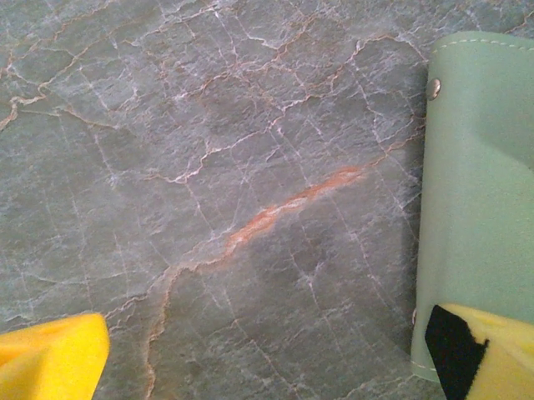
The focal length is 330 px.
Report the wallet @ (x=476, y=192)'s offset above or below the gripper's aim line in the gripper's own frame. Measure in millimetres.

up 31 millimeters

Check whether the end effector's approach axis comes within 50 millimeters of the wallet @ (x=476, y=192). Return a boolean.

false

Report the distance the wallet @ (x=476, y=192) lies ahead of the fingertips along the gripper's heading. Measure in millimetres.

23 millimeters

